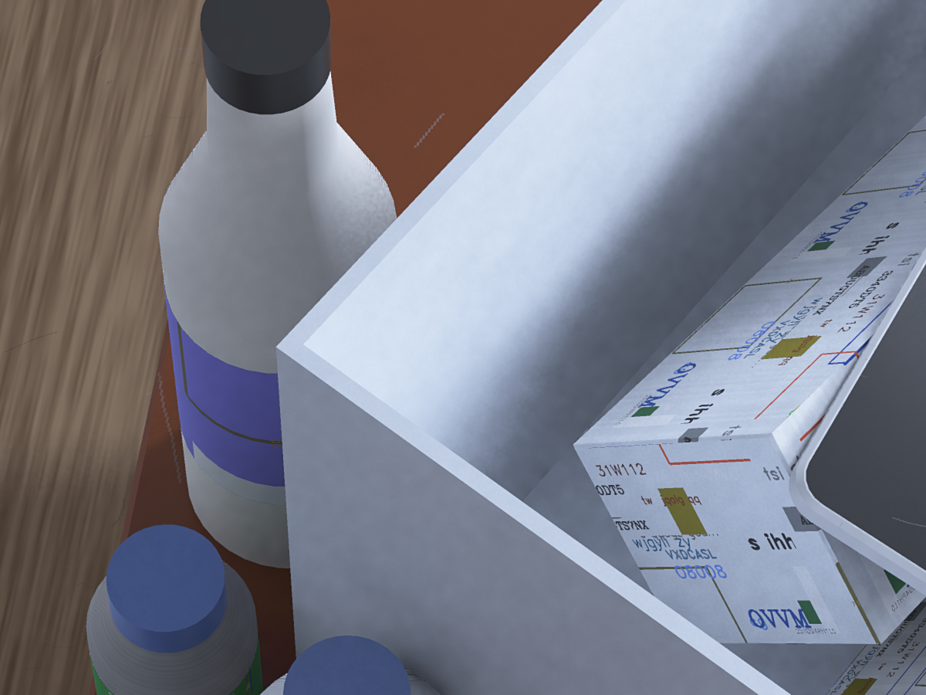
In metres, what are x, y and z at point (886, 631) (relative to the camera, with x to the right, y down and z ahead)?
(0.105, 0.070, 0.938)

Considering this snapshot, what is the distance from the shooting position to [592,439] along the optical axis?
3.181 ft

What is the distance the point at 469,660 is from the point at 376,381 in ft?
0.232

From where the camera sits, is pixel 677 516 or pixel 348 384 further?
pixel 677 516

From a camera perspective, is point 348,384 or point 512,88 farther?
point 512,88

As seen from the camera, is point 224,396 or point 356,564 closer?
point 356,564

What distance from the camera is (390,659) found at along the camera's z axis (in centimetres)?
89.3

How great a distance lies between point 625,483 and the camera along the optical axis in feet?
3.170

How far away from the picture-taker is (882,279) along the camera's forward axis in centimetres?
97.0

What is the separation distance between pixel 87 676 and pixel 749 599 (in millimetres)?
1006

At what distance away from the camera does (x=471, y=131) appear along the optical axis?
1.130 m

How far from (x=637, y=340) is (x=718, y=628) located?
0.120 metres

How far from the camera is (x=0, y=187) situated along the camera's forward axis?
81.25 inches

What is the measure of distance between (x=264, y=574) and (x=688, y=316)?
0.478ft

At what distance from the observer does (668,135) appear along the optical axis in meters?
0.980

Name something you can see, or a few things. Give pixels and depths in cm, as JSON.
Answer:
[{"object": "bottle", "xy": [257, 252], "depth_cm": 92.3}]

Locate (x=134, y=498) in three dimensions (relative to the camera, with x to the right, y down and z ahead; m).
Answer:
(-0.093, 0.043, 1.071)

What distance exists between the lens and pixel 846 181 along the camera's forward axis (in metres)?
1.120
